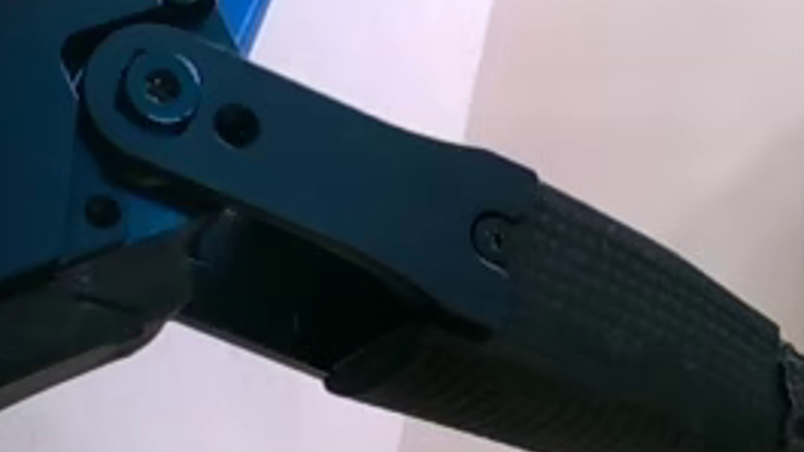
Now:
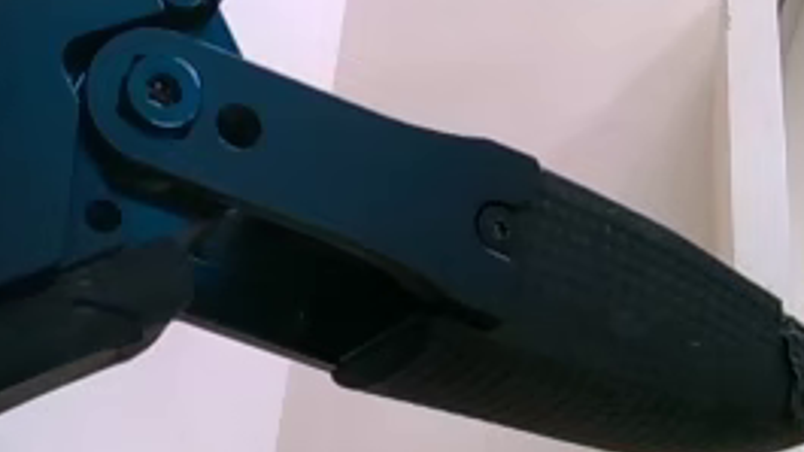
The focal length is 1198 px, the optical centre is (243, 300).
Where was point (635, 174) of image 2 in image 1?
[771, 248]
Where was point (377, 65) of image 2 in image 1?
[502, 120]
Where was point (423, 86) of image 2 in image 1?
[548, 144]
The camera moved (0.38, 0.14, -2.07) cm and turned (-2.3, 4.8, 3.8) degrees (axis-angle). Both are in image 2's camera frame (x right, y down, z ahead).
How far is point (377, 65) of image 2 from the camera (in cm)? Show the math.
In image 1: (502, 120)
Lens distortion: small
Corrected for the turn = (502, 120) rotated by (2.3, -4.8, -3.8) degrees = (386, 60)
Shift in x = 386 − 377 = 9 px, too small to triangulate
Depth ≈ 82.2 cm
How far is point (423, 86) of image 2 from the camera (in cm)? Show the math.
In image 1: (548, 144)
Lens distortion: small
Corrected for the turn = (548, 144) rotated by (2.3, -4.8, -3.8) degrees = (432, 82)
Shift in x = 432 − 423 = 9 px, too small to triangulate
Depth ≈ 80.4 cm
